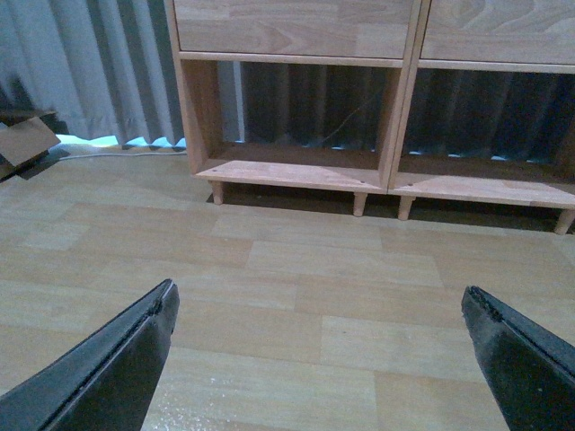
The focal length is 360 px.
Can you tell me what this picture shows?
It shows a room with a pale wood-look floor, wooden shelving units on short legs, and long blue-grey curtains behind them, with two dark gripper fingers in the foreground.
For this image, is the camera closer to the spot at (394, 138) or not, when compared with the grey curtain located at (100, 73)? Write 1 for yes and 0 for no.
1
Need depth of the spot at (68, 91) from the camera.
56.5 inches
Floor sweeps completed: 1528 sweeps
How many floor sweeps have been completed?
1528 sweeps
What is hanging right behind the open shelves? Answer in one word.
Curtains
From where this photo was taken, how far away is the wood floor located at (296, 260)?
36.7 inches
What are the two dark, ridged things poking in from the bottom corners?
They look like the fingers of the gripper that the camera is mounted on.
